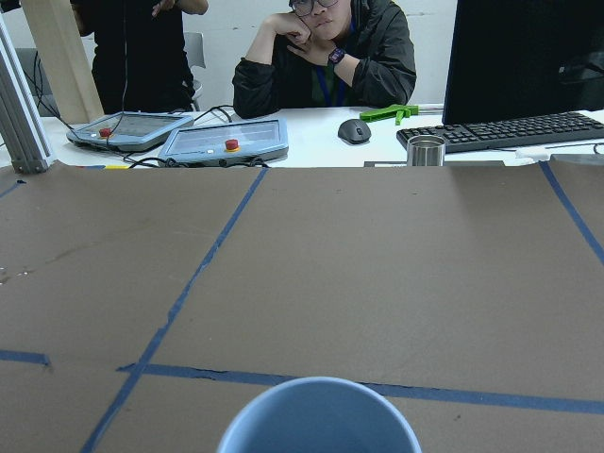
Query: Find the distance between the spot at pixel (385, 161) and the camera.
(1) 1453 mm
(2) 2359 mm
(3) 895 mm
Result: (3) 895 mm
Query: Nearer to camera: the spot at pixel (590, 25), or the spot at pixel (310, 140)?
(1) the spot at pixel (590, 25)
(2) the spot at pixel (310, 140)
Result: (1) the spot at pixel (590, 25)
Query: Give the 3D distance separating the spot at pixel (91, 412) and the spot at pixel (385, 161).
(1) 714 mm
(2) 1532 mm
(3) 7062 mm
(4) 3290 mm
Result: (1) 714 mm
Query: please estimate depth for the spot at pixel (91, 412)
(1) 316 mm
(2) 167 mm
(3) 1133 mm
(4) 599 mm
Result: (1) 316 mm
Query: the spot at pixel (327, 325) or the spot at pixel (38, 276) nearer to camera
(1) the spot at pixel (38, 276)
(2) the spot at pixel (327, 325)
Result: (2) the spot at pixel (327, 325)
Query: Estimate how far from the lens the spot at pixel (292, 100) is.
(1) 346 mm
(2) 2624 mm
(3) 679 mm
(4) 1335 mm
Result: (4) 1335 mm
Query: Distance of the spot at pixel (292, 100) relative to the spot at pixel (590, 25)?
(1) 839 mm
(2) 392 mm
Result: (1) 839 mm
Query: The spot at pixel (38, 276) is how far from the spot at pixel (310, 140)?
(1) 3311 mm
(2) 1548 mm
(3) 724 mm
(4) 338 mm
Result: (3) 724 mm
